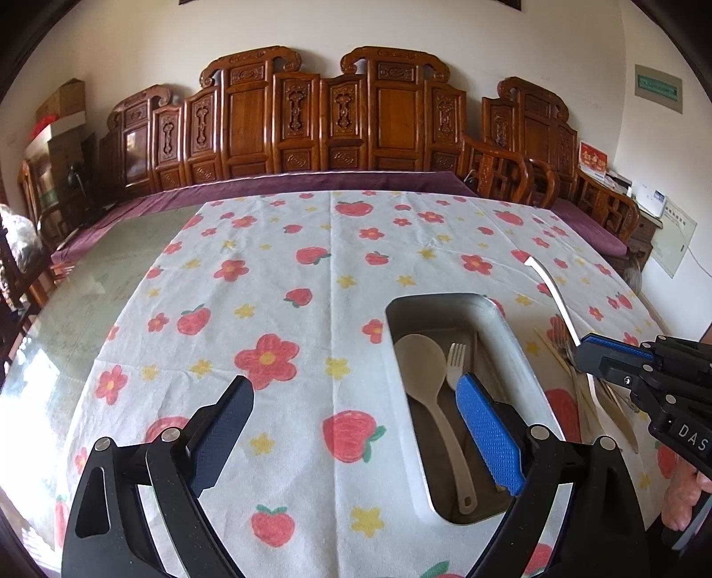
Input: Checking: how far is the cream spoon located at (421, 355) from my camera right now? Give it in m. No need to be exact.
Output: Close to 0.25 m.
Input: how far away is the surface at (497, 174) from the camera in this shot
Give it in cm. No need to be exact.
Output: Close to 85 cm.
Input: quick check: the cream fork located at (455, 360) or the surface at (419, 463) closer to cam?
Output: The surface at (419, 463) is in front.
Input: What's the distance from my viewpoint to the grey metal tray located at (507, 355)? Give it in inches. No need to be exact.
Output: It's roughly 9 in from the lens.
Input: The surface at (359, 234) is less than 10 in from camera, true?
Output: nope
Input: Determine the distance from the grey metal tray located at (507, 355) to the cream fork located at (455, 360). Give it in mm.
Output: I get 54 mm.
